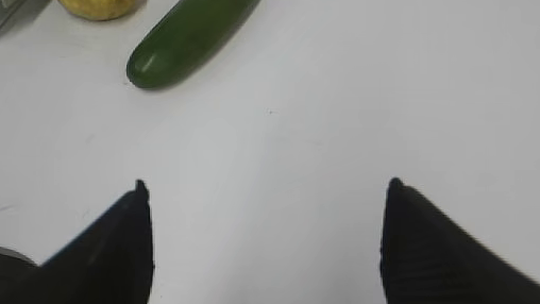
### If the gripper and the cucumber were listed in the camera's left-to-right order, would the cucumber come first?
yes

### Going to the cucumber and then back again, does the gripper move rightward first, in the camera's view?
no

